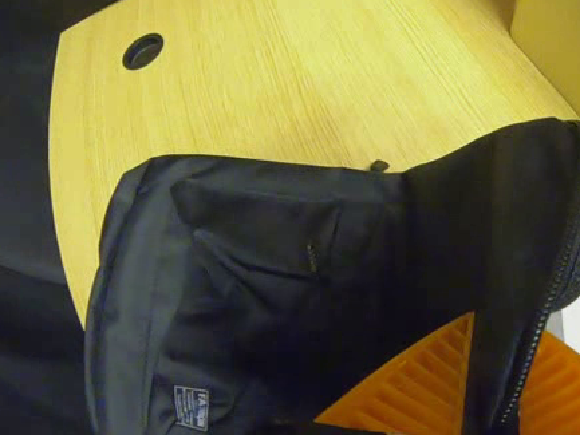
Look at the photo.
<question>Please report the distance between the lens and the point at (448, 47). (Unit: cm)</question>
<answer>37.4</answer>
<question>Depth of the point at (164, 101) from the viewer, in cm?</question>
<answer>44.9</answer>
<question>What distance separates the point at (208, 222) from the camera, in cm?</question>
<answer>32.5</answer>
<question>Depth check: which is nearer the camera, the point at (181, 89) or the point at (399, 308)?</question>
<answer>point at (399, 308)</answer>
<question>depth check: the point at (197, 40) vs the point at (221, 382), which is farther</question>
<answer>point at (197, 40)</answer>
